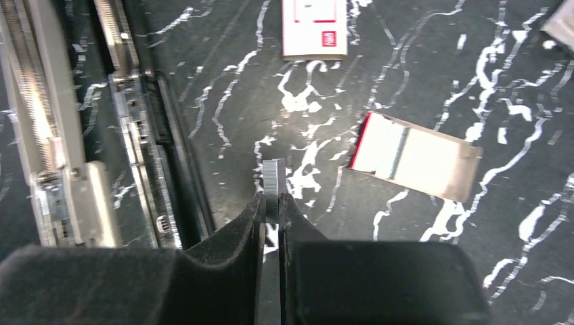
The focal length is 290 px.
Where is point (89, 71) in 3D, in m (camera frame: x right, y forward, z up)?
(-0.130, 0.191, 0.062)

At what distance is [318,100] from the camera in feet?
0.637

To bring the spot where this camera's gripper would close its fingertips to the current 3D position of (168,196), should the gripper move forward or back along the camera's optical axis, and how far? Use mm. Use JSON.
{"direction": "forward", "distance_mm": 19}

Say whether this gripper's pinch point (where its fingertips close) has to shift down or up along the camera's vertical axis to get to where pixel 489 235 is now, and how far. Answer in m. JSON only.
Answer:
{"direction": "down", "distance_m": 0.031}

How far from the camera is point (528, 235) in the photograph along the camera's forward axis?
7.92 inches

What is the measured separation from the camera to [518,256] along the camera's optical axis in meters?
0.202

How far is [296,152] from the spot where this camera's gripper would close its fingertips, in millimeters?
55

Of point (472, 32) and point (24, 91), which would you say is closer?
point (24, 91)

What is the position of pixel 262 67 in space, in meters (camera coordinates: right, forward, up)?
(-0.016, 0.192, 0.064)

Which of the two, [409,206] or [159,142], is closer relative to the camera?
[159,142]

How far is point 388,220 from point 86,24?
238 mm

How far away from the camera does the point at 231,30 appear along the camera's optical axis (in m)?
0.191

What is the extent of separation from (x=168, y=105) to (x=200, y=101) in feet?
0.067

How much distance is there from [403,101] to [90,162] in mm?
208

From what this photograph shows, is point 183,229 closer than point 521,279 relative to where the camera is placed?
Yes

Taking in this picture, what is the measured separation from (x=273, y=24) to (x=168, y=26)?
0.225 ft

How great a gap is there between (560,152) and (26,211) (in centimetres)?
36.4

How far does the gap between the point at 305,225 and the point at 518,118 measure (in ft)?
0.610

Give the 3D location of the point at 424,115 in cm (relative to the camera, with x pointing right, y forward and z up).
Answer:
(9.1, 19.6, 3.3)

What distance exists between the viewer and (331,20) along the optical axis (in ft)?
0.594

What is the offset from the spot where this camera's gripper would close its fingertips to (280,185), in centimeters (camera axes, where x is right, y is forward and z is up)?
(0.4, 1.0, 0.7)

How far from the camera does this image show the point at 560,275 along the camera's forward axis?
20.3 cm

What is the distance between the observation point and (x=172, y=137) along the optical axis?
0.183 meters

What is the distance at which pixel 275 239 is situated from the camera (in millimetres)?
199

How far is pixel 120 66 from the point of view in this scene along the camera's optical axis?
166 millimetres
